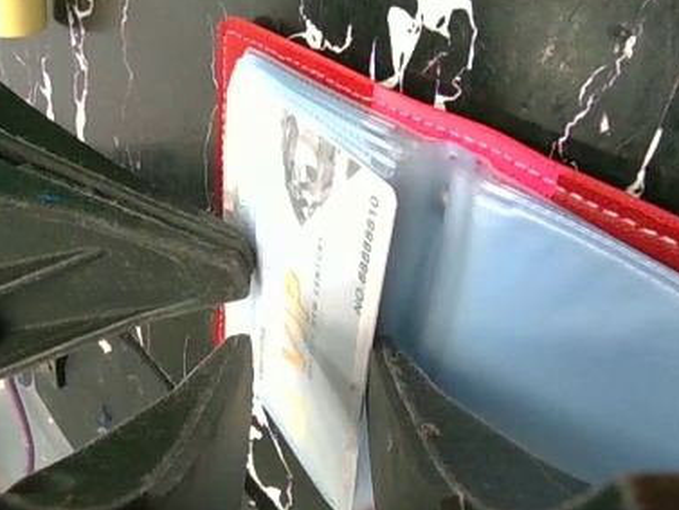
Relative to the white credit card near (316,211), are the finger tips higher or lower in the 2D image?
In the 2D image, the finger tips appear lower than the white credit card near (316,211).
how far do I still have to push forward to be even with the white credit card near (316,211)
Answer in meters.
Looks like 0.021 m.
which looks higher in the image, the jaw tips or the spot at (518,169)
The spot at (518,169) is higher in the image.
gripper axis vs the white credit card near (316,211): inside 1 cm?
No
